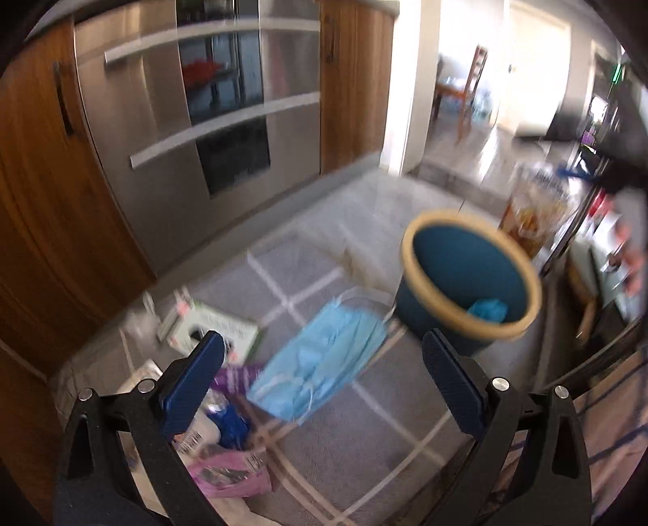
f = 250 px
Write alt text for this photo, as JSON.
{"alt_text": "A gripper reaches toward litter on a kitchen floor, with wooden cabinets and steel ovens behind."}
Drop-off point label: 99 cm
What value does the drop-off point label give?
The drop-off point label gives 99 cm.
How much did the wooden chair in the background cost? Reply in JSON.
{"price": null, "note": "can't tell from the photo"}
Please tell me whether point (273, 354) or point (111, 230) is farther from the camera.
point (111, 230)
From the camera's viewpoint, is the grey checked rug at pixel (389, 453) closer in than point (465, 132)? Yes or no?
yes
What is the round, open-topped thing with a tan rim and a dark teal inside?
It looks like a small bin or bucket.
Depth to the purple wrapper at pixel (235, 374), please.
22.2 cm
